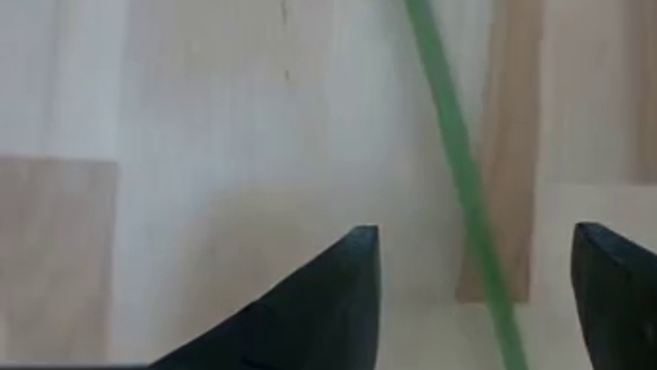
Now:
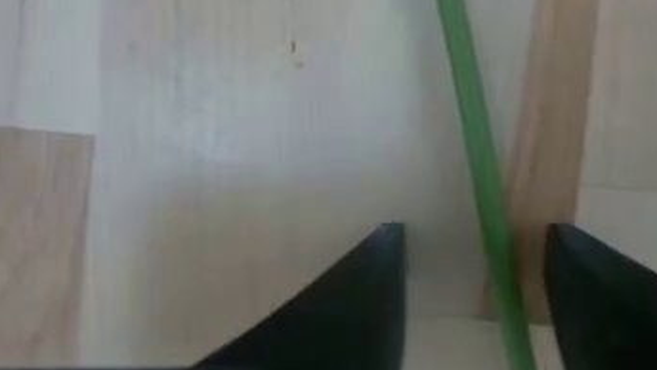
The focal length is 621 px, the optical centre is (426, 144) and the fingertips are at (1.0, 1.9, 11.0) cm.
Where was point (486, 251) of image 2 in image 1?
[467, 245]
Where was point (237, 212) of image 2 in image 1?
[245, 220]
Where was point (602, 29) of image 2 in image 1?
[547, 47]
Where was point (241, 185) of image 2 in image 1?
[248, 196]
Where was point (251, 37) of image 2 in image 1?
[251, 67]
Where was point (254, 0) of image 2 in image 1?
[252, 37]
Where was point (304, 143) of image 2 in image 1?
[301, 157]
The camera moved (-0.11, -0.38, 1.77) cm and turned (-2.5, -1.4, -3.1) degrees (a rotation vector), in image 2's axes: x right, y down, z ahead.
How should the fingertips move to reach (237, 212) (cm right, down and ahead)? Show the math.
Match in image 1: (245, 220)
Lens distortion: small
Corrected for the turn = (245, 220) rotated by (2.5, 1.4, 3.1) degrees = (259, 183)
Disparity in y = 183 - 212 = -29 px
Pixels from centre = 183 - 144 = 39 px
Depth = (focal length × move down - pixels from centre × move ahead) / disparity = (621 × (-0.38) - 39 × 1.77) / (-29) = (-235.98 - 69.03) / (-29) = -305.01 / (-29) = 10.5 cm
Right of the camera = (x - centre x) × depth / focal length = (237 - 426) × 10.5 / 621 = -3.2 cm
Down from the camera = (y - centre y) × depth / focal length = (212 - 144) × 10.5 / 621 = 1.1 cm
Offset = (right, down, depth) - fingertips = (-3.2, 1.1, 10.5) - (1.0, 1.9, 11.0) = (-4.2, -0.8, -0.5) cm
If I closed now, would that point be between the fingertips? maybe
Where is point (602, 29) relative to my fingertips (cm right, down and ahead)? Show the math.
Match in image 1: (547, 47)
Lens distortion: small
Corrected for the turn = (547, 47) rotated by (2.5, 1.4, 3.1) degrees = (570, 26)
Disparity in x = 570 - 602 = -32 px
Pixels from centre = 570 - 426 = 144 px
Depth = (focal length × move right - pixels from centre × move ahead) / disparity = (621 × (-0.11) - 144 × 1.77) / (-32) = (-68.31 - 254.88) / (-32) = -323.19 / (-32) = 10.1 cm
Right of the camera = (x - centre x) × depth / focal length = (602 - 426) × 10.1 / 621 = 2.9 cm
Down from the camera = (y - centre y) × depth / focal length = (29 - 144) × 10.1 / 621 = -1.9 cm
Offset = (right, down, depth) - fingertips = (2.9, -1.9, 10.1) - (1.0, 1.9, 11.0) = (1.9, -3.8, -0.9) cm
If I closed now, would that point be between the fingertips? no
